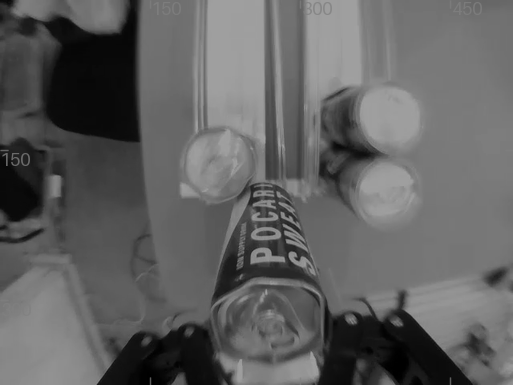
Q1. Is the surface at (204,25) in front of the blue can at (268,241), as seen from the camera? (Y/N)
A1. N.

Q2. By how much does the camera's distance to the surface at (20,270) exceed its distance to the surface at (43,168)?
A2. Around 10.1in deeper.

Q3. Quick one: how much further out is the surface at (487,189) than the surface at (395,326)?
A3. by 10.5in

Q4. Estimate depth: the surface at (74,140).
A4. Looks like 46.3in.

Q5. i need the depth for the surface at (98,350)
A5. 54.5in, roughly.

